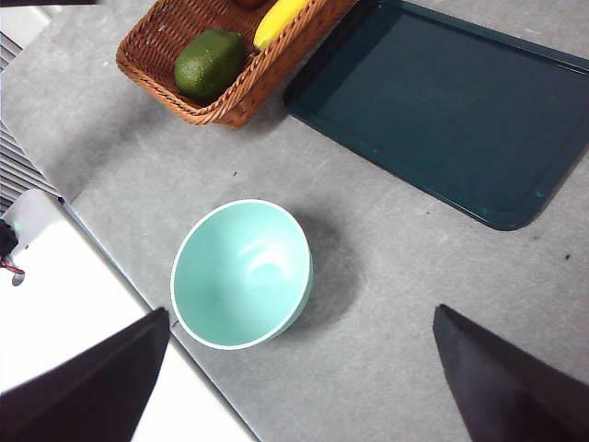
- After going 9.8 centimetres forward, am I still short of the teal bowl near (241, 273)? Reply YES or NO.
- YES
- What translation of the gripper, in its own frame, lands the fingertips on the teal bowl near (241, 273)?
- 5.6 centimetres left / 11.2 centimetres down / 23.4 centimetres forward
